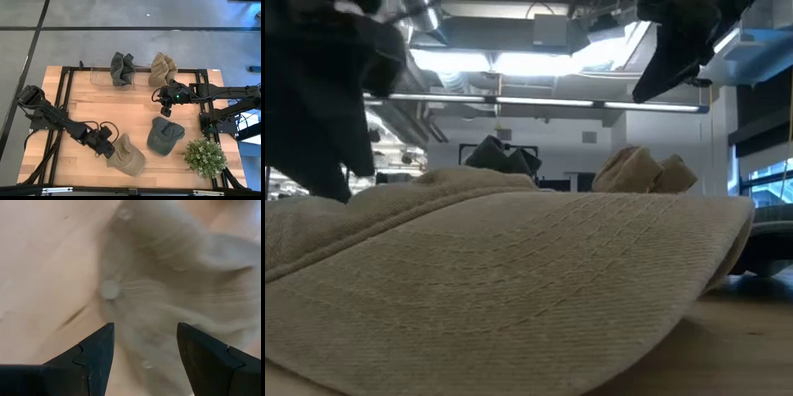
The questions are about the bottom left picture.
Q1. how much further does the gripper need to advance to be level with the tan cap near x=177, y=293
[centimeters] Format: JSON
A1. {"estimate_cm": 6.9}

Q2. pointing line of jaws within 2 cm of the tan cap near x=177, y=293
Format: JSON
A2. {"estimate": false}

